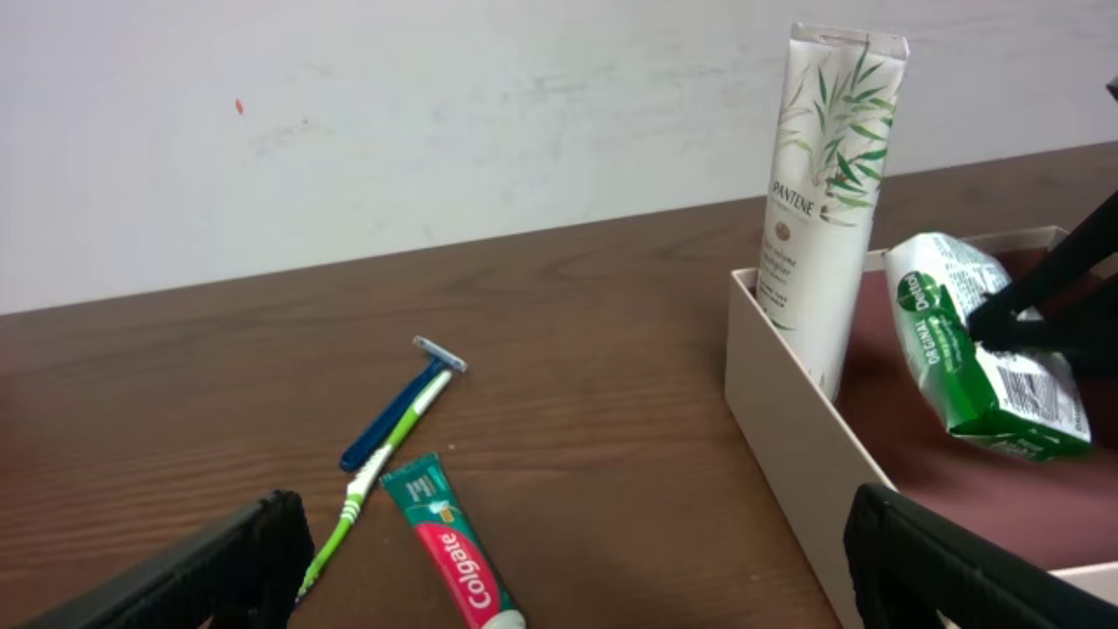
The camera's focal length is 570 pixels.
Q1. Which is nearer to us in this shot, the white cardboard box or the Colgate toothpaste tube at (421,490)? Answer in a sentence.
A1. In this photo, of the white cardboard box and the Colgate toothpaste tube at (421,490), the one closer to the camera is the white cardboard box.

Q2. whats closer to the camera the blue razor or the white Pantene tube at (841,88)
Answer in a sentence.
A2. For the blue razor versus the white Pantene tube at (841,88), closer to the camera is the white Pantene tube.

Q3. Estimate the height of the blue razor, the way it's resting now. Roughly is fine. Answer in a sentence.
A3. In this pose, the height of the blue razor is 2 cm.

